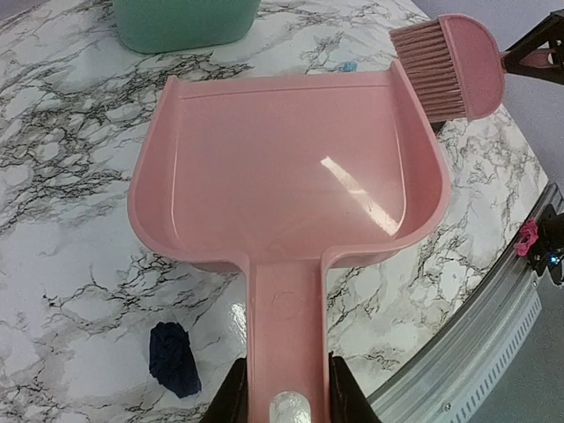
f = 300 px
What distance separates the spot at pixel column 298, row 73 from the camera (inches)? The spot at pixel column 298, row 73 is at a depth of 14.0 in.
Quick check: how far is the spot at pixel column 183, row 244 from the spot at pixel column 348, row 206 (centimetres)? A string stretched from the spot at pixel column 183, row 244 to the spot at pixel column 348, row 206 would measure 8.0 cm.
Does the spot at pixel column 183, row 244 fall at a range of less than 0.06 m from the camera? No
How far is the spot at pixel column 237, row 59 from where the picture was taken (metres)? In this image, the depth of the spot at pixel column 237, row 59 is roughly 0.336 m.
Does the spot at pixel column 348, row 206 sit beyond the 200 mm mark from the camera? No
